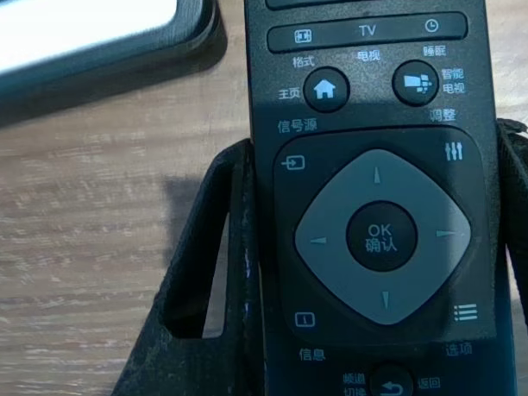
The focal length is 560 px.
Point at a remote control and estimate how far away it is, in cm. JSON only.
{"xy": [386, 296], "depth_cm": 9.2}
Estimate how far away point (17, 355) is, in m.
0.159
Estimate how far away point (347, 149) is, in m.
0.097
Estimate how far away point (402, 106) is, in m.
0.096
